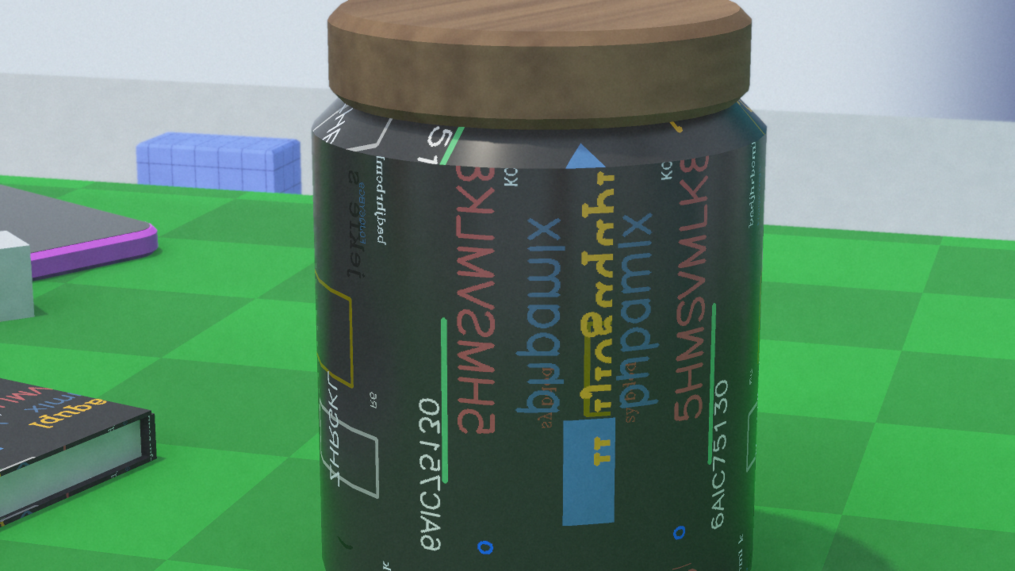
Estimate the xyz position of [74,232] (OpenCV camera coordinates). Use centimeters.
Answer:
(-12.8, -1.6, 58.4)

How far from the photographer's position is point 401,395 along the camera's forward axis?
0.32 meters

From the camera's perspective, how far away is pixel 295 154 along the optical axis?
2.46 meters

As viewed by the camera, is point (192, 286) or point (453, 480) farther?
point (192, 286)

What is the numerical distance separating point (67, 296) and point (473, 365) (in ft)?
0.87

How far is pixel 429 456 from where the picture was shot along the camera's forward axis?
1.033 feet

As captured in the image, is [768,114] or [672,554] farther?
[768,114]

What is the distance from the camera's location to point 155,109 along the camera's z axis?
196.57 inches

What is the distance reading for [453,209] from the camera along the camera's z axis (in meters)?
0.30

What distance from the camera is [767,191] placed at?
4036mm

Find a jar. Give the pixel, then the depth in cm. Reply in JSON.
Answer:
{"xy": [538, 285], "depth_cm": 30.3}

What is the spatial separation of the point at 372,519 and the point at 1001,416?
7.08 inches

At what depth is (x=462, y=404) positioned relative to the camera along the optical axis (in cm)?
31.0

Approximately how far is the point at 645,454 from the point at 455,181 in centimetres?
5.3

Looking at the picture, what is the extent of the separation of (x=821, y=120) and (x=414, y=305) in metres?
4.61

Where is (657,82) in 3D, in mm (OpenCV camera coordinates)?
(23, -31, 303)

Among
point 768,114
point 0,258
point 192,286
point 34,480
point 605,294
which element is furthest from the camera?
point 768,114

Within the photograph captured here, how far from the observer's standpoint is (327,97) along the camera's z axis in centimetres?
517.0
